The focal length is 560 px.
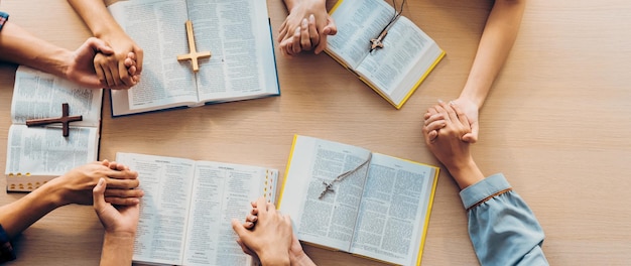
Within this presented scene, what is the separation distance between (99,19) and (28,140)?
0.33 m

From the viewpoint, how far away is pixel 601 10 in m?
1.44

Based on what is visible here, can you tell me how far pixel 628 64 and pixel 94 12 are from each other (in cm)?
132

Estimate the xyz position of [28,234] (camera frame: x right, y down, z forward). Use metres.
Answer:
(-0.66, 0.23, 1.28)

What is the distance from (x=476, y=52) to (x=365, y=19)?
0.29 meters

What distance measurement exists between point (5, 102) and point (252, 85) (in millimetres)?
583

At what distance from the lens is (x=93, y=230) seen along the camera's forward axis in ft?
4.25

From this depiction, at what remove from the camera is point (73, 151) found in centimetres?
130

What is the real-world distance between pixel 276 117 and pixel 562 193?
725 mm

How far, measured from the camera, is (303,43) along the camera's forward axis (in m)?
1.32

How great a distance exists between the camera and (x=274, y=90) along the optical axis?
1360mm

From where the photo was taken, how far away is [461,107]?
4.43 ft

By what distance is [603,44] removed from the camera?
1.42m

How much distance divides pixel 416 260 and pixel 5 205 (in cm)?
97

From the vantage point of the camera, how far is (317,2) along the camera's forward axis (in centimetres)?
134

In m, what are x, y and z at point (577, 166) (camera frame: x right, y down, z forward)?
(0.65, 0.08, 1.38)

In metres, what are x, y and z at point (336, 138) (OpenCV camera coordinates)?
(0.05, 0.01, 1.36)

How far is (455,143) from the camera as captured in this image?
1325 millimetres
